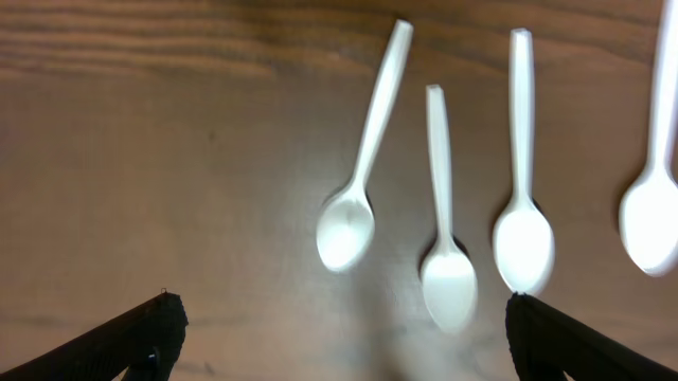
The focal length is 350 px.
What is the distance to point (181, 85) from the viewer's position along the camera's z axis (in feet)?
0.70

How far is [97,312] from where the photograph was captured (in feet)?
0.91

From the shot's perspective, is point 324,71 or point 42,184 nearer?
point 324,71

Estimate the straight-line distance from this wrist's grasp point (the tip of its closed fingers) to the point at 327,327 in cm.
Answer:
18.9

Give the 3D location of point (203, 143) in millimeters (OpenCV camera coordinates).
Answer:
(-91, -32, 226)

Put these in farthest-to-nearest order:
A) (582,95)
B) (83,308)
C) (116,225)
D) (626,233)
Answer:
(83,308)
(116,225)
(626,233)
(582,95)

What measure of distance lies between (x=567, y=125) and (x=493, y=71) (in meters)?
0.06

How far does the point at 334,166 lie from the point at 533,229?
14.0 cm

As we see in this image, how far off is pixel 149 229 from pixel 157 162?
0.171 ft

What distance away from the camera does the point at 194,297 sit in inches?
10.49

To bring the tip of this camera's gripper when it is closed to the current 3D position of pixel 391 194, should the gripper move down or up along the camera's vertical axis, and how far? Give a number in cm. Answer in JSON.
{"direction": "up", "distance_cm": 3.2}

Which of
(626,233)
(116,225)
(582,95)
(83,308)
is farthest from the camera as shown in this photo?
(83,308)

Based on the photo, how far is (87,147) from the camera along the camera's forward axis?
23.1 centimetres

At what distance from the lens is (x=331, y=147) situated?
0.22m

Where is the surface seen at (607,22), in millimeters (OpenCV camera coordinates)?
(151, -95, 193)

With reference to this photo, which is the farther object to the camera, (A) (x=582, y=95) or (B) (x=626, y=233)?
(B) (x=626, y=233)

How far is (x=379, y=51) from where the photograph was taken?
20.3cm

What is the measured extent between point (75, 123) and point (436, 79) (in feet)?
0.77

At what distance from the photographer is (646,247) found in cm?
22.7

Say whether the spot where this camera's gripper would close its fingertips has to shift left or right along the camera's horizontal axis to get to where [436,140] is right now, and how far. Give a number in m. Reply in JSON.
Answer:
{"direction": "right", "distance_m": 0.062}

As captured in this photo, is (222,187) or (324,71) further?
(222,187)

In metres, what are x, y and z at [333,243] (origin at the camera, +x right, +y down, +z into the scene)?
(-0.006, 0.037, 0.243)

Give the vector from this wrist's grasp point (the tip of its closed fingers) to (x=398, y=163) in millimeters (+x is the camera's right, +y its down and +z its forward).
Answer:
(38, -52, 129)

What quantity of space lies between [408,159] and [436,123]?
2.9 cm

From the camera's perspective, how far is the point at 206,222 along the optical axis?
0.24m

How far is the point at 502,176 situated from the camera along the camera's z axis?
22.4cm

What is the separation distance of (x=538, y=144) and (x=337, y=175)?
130 millimetres
